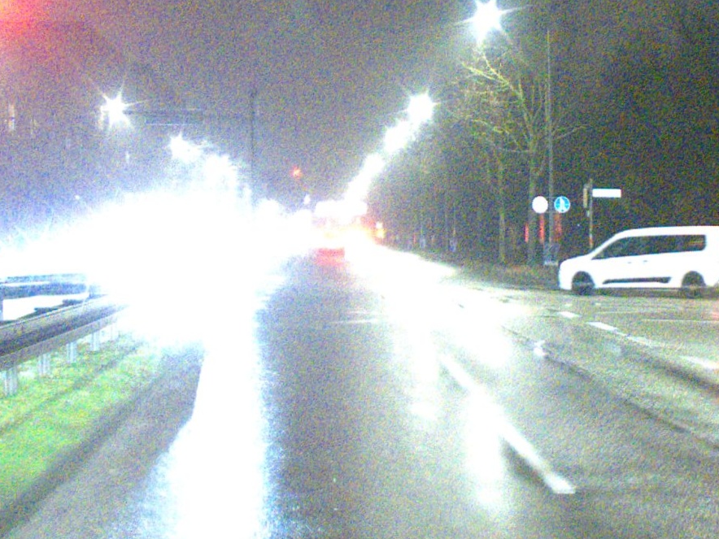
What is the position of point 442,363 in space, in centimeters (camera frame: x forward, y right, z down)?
(1621, 102, 111)

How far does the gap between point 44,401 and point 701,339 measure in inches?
470

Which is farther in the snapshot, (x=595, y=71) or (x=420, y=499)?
(x=595, y=71)

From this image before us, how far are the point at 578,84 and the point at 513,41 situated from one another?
4.27 meters

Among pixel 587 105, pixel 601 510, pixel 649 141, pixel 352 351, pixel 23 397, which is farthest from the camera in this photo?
pixel 649 141

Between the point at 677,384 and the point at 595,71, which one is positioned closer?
the point at 677,384

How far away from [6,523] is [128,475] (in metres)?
2.11

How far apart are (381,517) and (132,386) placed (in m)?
5.06

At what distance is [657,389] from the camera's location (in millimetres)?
13753

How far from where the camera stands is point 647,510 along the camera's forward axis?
769cm

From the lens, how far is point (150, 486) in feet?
27.4

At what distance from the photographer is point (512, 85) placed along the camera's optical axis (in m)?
57.7

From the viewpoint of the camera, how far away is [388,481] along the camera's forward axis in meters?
8.62

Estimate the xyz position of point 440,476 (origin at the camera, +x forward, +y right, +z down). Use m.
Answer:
(8.78, 0.54, 1.32)

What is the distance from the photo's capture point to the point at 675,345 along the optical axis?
18968 millimetres

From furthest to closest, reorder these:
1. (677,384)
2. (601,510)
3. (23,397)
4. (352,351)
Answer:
1. (352,351)
2. (677,384)
3. (23,397)
4. (601,510)

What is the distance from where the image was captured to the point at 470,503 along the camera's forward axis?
7.88 meters

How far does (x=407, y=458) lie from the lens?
939 cm

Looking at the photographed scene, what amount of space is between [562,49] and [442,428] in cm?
4639

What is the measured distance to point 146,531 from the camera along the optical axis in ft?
24.0

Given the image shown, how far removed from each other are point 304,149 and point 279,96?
178 cm

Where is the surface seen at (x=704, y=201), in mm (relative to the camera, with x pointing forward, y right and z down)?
(61991, 16342, -3084)

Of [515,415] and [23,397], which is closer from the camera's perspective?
[23,397]
